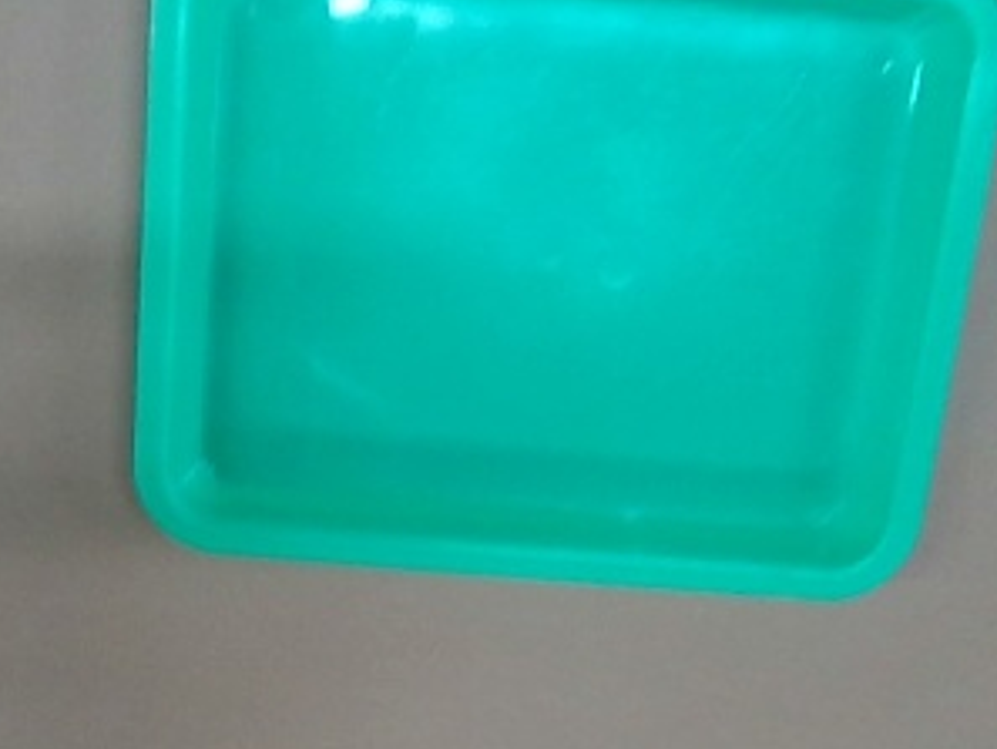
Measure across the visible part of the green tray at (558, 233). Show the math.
True size ≈ 33.4 cm
Edge pixels: (145, 216), (968, 286)
Apparent size = √((968 - 145)² + (286 - 216)²) = 826 px
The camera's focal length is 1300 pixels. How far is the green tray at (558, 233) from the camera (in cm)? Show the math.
Depth = focal length × true size / apparent size = 1300 × 33.4 / 826 = 52.6 cm
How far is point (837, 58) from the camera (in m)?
0.522
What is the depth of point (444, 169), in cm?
53.6
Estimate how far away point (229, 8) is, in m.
0.518
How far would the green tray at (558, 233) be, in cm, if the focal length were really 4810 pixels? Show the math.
Depth = focal length × true size / apparent size = 4810 × 33.4 / 826 = 194.5 cm
